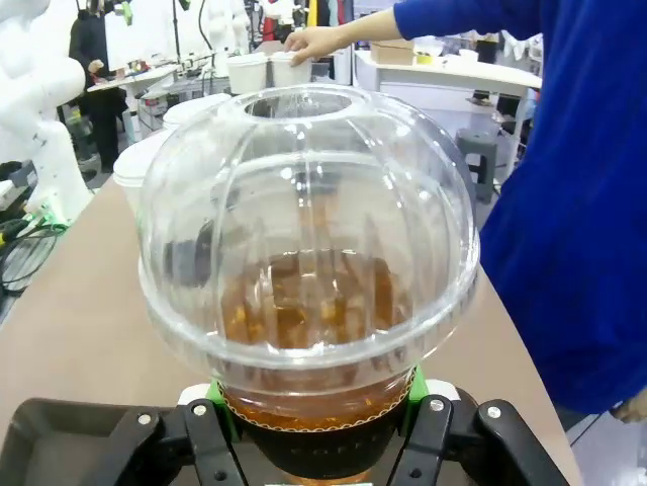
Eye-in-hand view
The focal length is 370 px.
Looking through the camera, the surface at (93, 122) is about 102.9in away.
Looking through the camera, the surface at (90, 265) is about 16.5in away.
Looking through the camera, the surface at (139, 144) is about 11.5in away.
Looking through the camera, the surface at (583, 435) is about 38.6in away.
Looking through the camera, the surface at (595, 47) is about 9.9in away.
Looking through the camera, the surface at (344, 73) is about 159.5in away.
